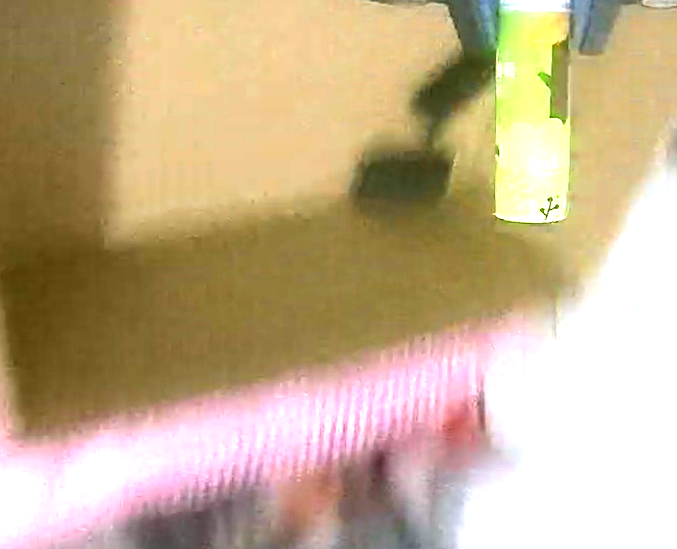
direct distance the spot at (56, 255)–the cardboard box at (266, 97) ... 126 mm
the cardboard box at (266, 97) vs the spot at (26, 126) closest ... the spot at (26, 126)
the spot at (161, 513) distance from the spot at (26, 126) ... 984 mm
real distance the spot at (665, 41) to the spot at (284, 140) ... 193 mm
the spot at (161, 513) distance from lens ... 1193 mm
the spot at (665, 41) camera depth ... 320 mm
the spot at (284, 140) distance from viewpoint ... 395 mm
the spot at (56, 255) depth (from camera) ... 355 mm
